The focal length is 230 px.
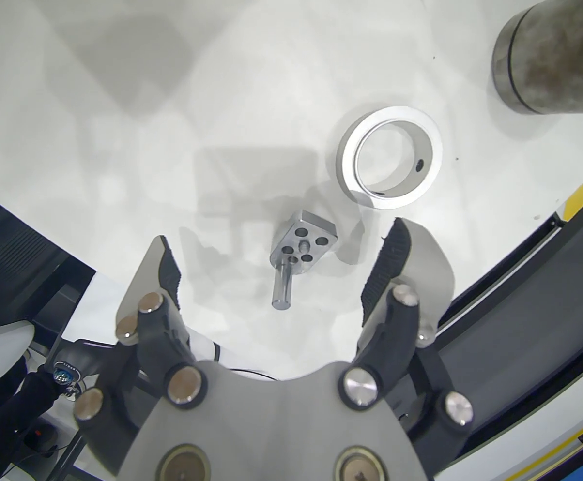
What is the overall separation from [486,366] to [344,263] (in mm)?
571

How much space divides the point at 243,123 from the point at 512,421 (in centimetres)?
86.5

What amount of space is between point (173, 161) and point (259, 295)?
0.096 metres

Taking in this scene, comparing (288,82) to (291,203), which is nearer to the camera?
(288,82)

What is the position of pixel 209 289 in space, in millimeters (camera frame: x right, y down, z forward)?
(-55, 33, 152)

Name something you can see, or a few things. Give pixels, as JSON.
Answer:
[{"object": "pin", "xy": [301, 248]}]

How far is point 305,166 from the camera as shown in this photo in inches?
4.79

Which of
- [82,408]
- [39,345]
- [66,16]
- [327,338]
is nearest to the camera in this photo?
[82,408]

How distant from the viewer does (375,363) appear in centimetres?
6.7

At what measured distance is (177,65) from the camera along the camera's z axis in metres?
0.102

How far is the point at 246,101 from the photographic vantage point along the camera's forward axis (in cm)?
10.9

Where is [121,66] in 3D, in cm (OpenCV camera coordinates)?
(-8.4, -8.6, 10.1)

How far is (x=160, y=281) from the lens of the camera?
3.58 inches

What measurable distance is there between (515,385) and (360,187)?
28.62 inches

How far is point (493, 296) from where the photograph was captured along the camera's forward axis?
42.6 cm

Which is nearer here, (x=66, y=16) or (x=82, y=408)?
(x=82, y=408)

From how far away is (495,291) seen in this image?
426mm

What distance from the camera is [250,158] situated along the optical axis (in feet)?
0.393
